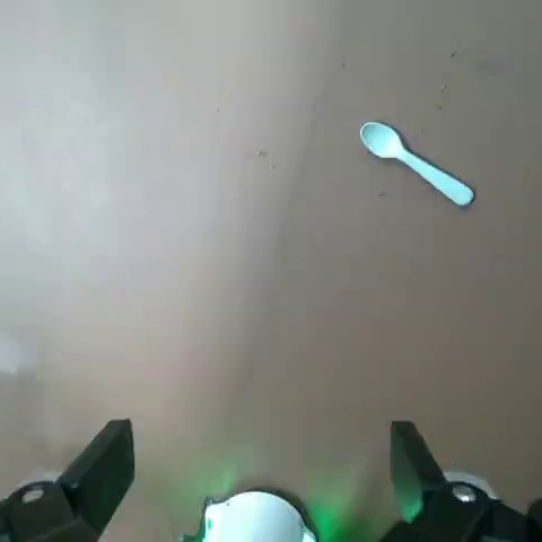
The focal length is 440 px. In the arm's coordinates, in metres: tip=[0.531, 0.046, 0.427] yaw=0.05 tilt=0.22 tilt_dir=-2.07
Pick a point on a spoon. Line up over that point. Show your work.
Spoon: pixel (382, 140)
Spot straight below the gripper: (320, 218)
Offset right in the image ≈ 0.072 m
Offset up in the image ≈ 0.094 m
Image right, in the arm's axes = (cos(yaw), sin(yaw)) = (cos(0.05), sin(0.05)) = (0.999, 0.050)
Image up, in the arm's axes = (-sin(yaw), cos(yaw)) = (-0.050, 0.999)
Move = offset right × image right + offset up × image up = 0.072 × (0.999, 0.050) + 0.094 × (-0.050, 0.999) = (0.067, 0.098) m
New position = tip + move = (0.531, 0.046) + (0.067, 0.098) = (0.598, 0.144) m
Distance to move = √(0.067² + 0.098²) = 0.119 m
Lined up before moving (within 0.02 m)? 0.119 ≥ 0.02, so no
